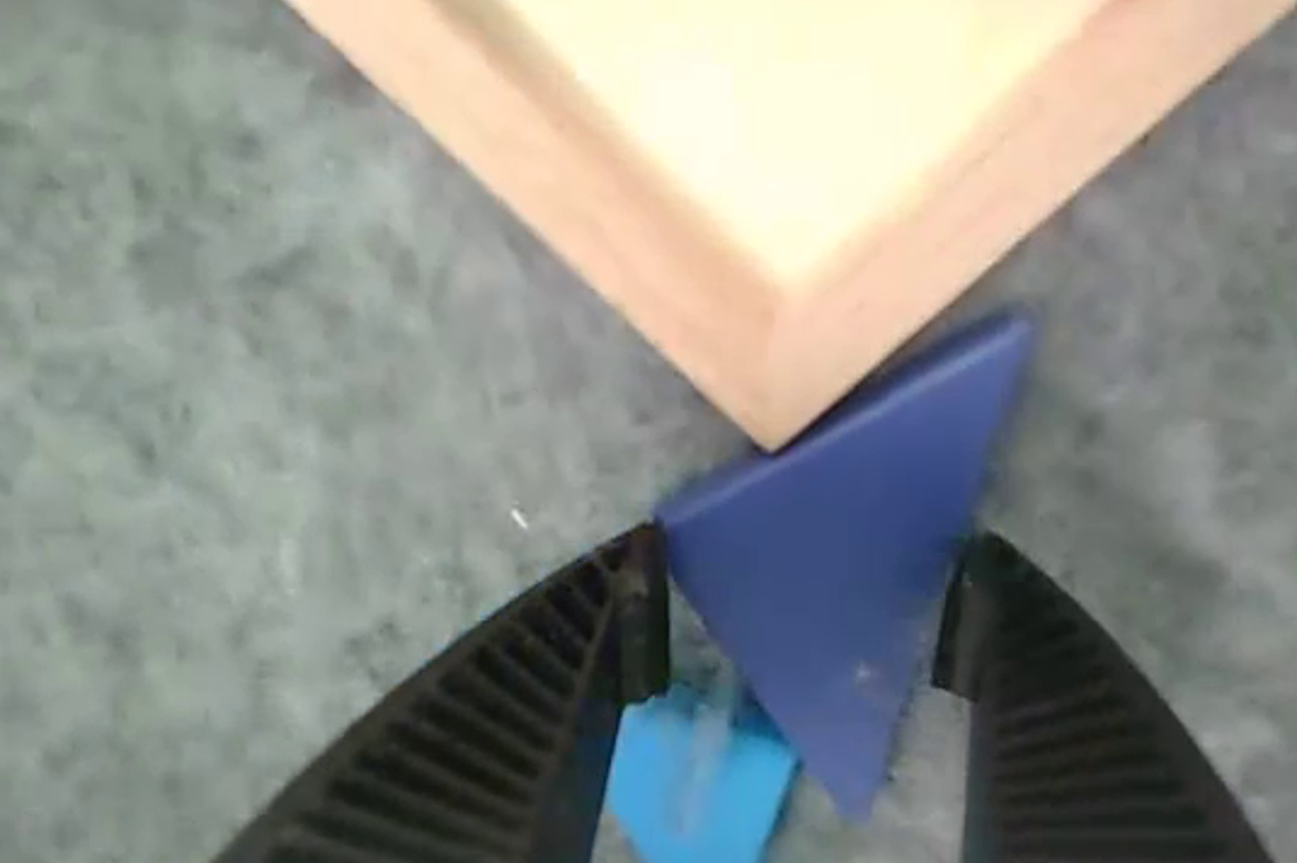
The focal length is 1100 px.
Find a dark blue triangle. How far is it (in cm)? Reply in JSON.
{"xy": [842, 536], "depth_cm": 12.1}
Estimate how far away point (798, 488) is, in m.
0.119
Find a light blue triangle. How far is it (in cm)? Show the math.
Position in the image: (696, 801)
Endpoints: (641, 857), (794, 763)
Size in pixels = √((794 − 641)² + (857 − 763)²) = 180 px
Physical size ≈ 2.3 cm
Depth = focal length × physical size / size in pixels = 1100 × 2.3 / 180 = 14.1 cm
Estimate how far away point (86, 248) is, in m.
0.116
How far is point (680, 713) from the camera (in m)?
0.132
